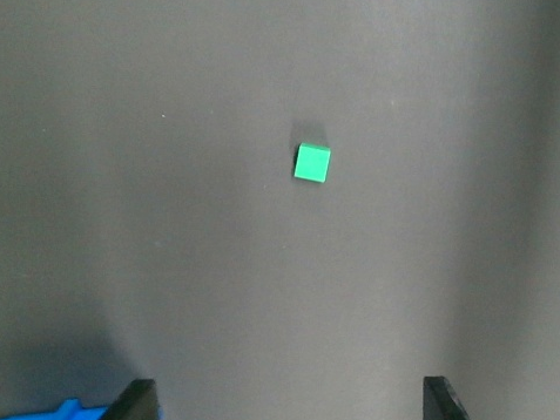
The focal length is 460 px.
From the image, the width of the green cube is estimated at 3.4 cm.
